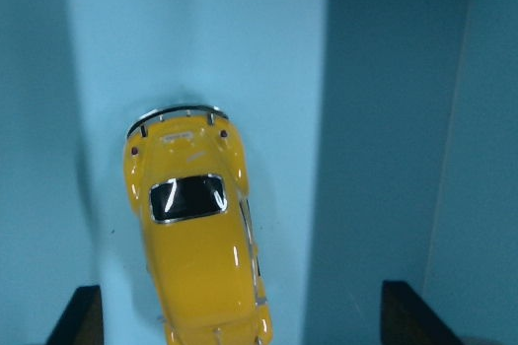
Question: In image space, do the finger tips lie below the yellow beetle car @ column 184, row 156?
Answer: yes

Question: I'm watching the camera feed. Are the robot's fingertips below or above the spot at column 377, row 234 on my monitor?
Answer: below

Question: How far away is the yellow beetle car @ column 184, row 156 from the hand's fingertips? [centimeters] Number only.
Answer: 5.2

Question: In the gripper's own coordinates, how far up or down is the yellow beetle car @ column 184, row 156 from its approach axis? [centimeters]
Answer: up: 4.6

